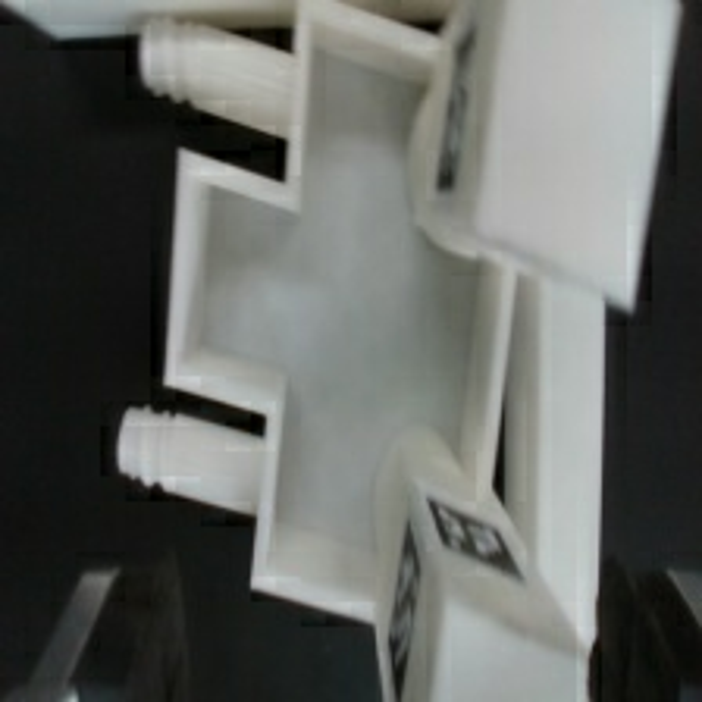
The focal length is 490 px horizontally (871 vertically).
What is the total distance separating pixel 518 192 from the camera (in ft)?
0.278

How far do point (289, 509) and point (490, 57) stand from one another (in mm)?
118

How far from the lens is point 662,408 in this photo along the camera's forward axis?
0.183 metres

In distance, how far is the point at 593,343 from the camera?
150 mm

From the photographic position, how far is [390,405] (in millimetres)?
175

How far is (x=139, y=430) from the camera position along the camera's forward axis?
0.505 ft

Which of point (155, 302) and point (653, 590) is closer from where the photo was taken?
point (653, 590)

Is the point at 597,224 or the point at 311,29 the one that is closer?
the point at 597,224

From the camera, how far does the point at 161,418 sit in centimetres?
15.8

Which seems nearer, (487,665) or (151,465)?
(487,665)

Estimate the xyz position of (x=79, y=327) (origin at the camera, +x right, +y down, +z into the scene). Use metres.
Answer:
(-0.094, -0.003, 0.170)

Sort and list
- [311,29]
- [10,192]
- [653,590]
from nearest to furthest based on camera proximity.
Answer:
[653,590] → [311,29] → [10,192]

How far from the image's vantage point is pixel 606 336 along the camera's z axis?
0.589ft

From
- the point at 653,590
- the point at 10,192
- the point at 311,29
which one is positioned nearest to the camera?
the point at 653,590

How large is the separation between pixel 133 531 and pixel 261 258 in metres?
0.072

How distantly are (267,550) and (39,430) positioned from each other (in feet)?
0.286

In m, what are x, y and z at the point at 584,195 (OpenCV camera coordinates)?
(0.039, -0.014, 0.085)

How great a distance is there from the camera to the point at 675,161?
176 millimetres

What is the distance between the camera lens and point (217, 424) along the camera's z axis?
175 mm

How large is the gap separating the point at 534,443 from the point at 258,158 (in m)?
0.104

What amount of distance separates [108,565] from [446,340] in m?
0.128

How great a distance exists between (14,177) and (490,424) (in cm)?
16.2

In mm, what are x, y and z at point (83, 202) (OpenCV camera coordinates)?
(-92, -27, 167)
